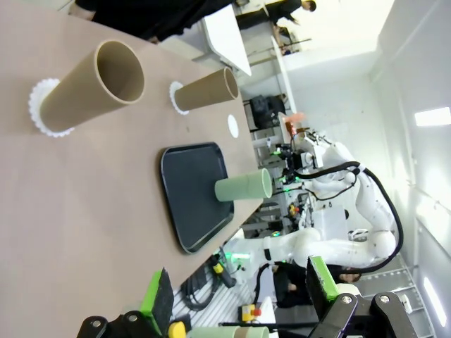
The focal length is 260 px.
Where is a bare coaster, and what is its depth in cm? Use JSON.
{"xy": [233, 125], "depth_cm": 103.7}
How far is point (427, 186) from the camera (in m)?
2.783
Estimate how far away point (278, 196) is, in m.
2.490
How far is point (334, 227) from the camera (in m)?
2.434
